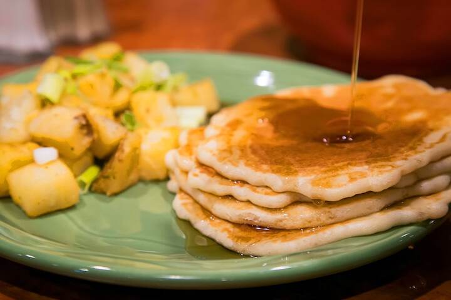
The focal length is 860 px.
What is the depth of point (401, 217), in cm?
26.7
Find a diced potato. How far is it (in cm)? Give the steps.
Location: (43, 187)
Endpoints: (9, 188), (77, 187)
Span in pixels = √((77 − 9)² + (188 − 187)²) = 68 px
Real span ≈ 2.4 cm
Depth = focal length × real span / span in pixels = 860 × 2.4 / 68 = 30.4 cm
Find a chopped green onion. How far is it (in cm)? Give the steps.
Location: (51, 87)
Endpoints: (46, 99), (57, 74)
Span in pixels = √((57 − 46)² + (99 − 74)²) = 27 px
Real span ≈ 1.1 cm
Depth = focal length × real span / span in pixels = 860 × 1.1 / 27 = 35.0 cm
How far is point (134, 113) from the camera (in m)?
0.350
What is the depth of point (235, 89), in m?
0.400
